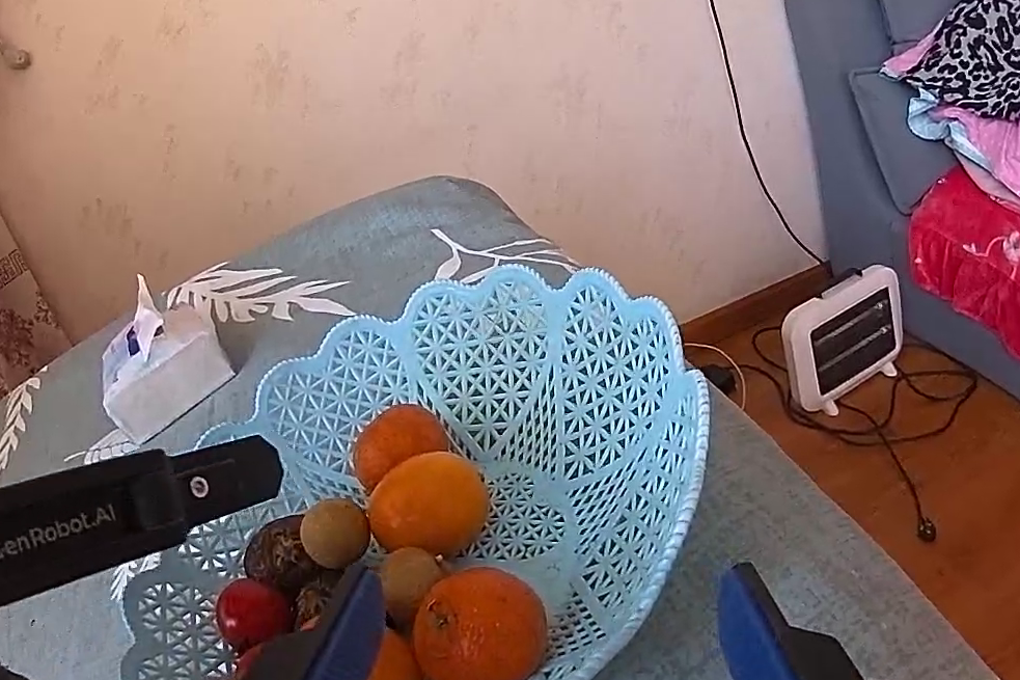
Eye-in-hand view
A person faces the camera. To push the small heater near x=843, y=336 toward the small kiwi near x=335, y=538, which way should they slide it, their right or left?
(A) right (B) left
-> A
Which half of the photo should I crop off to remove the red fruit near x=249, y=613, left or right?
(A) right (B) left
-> B
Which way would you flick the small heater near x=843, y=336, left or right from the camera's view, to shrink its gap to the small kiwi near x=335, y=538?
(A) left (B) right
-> A
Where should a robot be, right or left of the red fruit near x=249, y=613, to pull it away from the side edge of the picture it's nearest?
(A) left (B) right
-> B
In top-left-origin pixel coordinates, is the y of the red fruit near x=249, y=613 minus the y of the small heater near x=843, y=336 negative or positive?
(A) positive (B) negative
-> A
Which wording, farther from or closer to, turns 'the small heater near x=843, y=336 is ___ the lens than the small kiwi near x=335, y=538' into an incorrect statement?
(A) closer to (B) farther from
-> A
